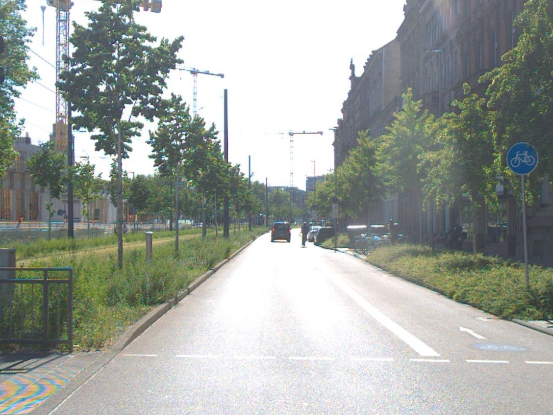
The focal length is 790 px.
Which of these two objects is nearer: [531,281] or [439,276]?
[531,281]

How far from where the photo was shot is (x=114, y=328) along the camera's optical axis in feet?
35.8

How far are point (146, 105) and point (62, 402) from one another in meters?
10.3

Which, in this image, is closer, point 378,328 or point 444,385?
point 444,385

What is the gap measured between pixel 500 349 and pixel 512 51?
8.84 meters

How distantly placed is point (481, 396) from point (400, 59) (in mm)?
65692

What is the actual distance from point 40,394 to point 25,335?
9.04 ft

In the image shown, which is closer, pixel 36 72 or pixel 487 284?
pixel 487 284

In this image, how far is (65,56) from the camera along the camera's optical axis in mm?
15656

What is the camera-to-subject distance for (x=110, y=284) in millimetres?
14871

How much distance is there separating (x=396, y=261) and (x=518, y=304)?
558 inches

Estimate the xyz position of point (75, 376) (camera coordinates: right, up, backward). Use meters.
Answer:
(-2.00, -1.60, -7.89)

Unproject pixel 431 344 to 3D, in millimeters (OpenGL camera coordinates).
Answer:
(2102, -1770, -10640)

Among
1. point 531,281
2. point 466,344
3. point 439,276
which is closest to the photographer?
point 466,344

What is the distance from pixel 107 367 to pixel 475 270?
13045mm

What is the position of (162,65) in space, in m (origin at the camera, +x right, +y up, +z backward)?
(-2.41, 2.86, -16.87)

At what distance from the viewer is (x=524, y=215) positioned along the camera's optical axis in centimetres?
3396

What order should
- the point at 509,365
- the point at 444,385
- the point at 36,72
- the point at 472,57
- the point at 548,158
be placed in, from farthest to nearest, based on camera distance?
the point at 36,72, the point at 472,57, the point at 548,158, the point at 509,365, the point at 444,385

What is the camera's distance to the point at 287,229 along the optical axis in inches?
2932

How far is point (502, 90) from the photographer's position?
16.7 m

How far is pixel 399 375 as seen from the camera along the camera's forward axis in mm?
8308

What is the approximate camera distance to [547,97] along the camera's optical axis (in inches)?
638

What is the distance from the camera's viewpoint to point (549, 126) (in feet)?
50.2
